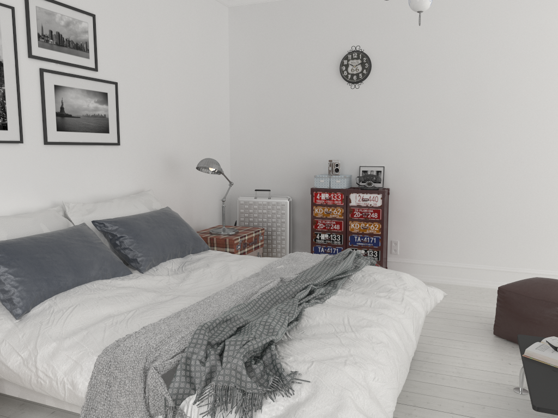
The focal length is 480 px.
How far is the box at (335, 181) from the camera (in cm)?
497.3
